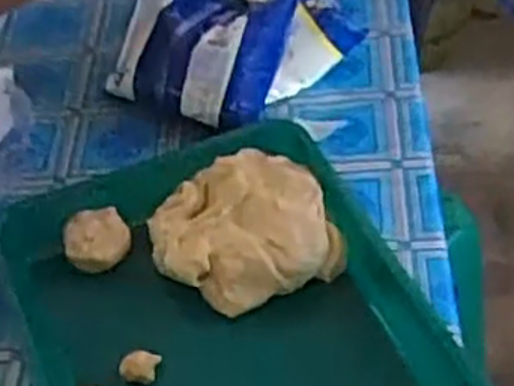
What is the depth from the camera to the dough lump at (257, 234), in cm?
73.1
